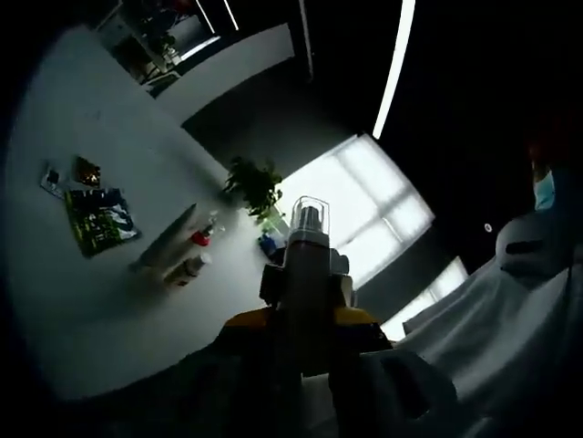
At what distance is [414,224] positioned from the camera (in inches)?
93.94

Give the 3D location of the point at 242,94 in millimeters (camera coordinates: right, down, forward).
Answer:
(-981, -2302, 2950)

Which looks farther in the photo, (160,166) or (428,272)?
(428,272)

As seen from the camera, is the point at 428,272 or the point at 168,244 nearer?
the point at 168,244

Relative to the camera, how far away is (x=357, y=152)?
2.693 metres

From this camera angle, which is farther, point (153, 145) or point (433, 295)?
point (433, 295)

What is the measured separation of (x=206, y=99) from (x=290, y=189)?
198.7 cm

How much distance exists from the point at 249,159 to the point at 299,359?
116.78 inches

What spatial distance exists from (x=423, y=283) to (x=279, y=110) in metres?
3.465

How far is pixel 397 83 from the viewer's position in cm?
134.7

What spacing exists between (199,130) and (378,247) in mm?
3478

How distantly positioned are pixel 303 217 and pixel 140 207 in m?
0.415

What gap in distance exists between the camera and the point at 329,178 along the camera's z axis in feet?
8.768

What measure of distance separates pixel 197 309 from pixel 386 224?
8.417ft

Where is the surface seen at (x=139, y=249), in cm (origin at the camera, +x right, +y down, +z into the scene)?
(-29.6, 5.8, 27.6)

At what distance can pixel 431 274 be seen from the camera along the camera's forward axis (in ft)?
7.140

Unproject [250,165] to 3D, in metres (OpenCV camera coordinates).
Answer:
(-0.269, -0.314, 1.087)

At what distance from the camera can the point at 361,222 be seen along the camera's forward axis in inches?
98.82

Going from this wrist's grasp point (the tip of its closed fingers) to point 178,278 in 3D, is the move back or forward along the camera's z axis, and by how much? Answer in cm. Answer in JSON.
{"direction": "forward", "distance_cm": 14.8}

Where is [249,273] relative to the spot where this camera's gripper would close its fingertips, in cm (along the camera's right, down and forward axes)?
(-18.3, 16.5, 61.2)

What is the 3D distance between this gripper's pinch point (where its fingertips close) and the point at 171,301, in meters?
0.295

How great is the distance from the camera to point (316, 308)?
0.338ft

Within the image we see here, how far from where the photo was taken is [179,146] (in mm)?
812

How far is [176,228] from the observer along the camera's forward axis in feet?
0.767

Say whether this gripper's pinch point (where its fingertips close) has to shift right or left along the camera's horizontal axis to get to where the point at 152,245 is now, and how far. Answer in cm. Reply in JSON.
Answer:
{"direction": "left", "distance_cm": 22.1}

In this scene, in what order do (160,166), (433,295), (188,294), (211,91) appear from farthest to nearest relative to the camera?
(211,91), (433,295), (160,166), (188,294)

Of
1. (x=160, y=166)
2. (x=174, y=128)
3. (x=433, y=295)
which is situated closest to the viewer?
(x=160, y=166)
